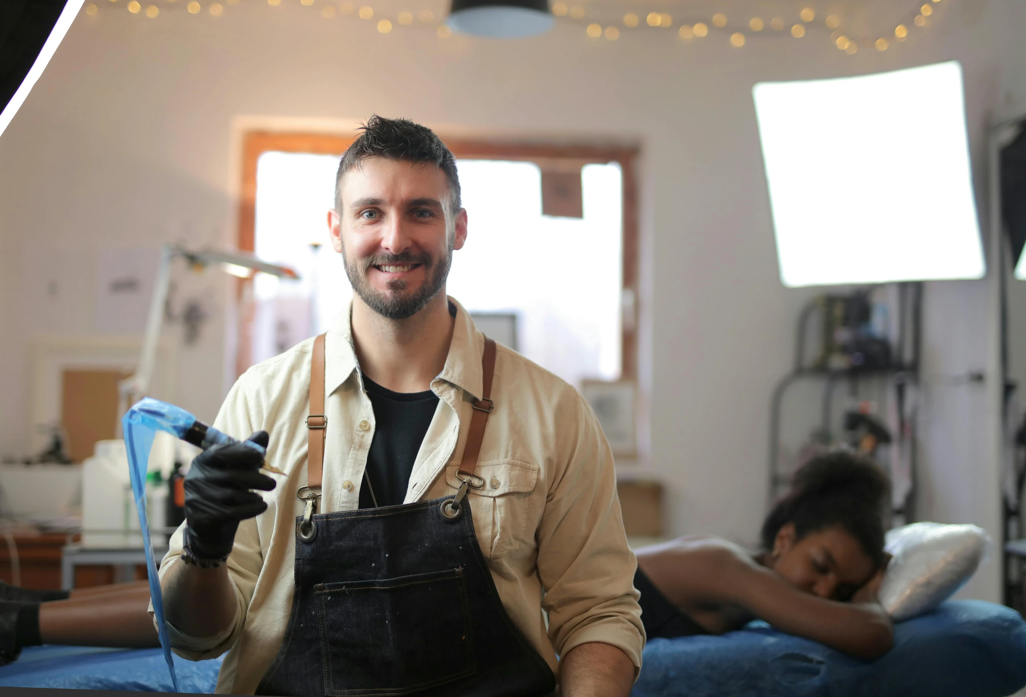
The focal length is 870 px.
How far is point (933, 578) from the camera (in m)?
2.223
